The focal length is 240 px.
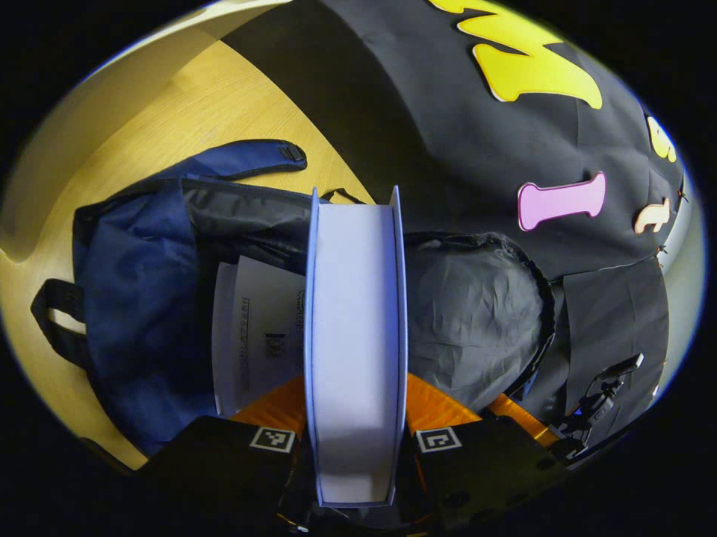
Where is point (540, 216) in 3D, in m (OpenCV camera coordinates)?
(0.447, -0.147, 0.442)

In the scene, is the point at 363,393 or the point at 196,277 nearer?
the point at 363,393

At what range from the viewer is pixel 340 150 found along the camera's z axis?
42.8 centimetres

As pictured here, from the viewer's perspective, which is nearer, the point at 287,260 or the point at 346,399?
the point at 346,399

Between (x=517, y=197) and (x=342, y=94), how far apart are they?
430mm

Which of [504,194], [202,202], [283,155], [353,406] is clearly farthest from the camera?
[504,194]

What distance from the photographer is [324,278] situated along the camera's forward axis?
0.101 meters

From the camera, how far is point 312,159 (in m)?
0.365

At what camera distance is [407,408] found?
0.092 m

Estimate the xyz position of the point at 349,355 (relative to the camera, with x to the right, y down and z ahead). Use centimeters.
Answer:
(-0.4, 4.1, 9.3)

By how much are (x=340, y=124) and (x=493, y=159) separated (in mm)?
299

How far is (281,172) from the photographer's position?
29.7 centimetres

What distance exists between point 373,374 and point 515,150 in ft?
1.586

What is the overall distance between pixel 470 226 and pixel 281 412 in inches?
23.78

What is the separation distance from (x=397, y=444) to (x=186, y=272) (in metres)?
0.208

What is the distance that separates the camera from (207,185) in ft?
0.515

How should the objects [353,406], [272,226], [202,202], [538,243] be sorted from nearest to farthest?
[353,406] < [202,202] < [272,226] < [538,243]

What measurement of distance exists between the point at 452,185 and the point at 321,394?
0.498m

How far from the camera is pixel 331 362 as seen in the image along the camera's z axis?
0.092 meters

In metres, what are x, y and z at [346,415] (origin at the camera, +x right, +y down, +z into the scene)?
(-0.005, 0.073, 0.085)

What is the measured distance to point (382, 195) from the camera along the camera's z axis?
54.2 cm

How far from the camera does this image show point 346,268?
0.337 feet
